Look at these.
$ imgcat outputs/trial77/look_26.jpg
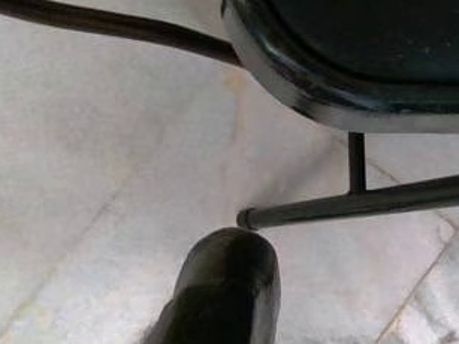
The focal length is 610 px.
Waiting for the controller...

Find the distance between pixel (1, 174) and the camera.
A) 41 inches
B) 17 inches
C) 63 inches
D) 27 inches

D

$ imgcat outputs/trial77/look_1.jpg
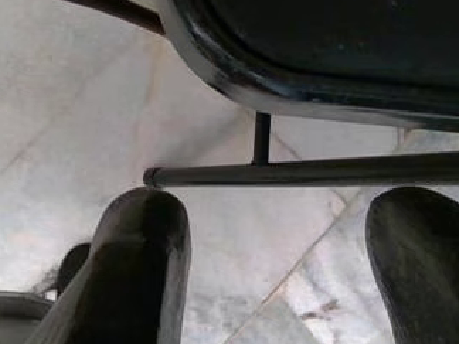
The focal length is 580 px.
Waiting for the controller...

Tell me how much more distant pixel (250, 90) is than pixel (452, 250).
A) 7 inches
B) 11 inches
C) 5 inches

A

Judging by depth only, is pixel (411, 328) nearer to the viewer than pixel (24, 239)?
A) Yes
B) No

A

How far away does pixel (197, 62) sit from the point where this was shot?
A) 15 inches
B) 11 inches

B

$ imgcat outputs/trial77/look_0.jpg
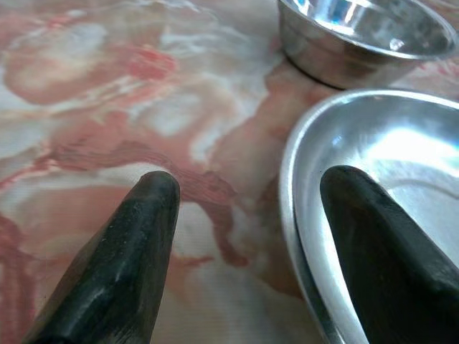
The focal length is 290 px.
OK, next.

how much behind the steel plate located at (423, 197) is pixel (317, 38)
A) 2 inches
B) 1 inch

B

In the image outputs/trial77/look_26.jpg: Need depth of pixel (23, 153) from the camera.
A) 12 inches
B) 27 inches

B

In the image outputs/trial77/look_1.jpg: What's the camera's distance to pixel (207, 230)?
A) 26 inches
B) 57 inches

A

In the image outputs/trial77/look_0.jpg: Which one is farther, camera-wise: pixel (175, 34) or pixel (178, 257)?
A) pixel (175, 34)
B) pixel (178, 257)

A

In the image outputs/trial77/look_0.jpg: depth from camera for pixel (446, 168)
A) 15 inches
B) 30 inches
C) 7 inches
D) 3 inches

C

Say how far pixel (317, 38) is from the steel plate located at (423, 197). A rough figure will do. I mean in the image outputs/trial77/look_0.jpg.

5 inches

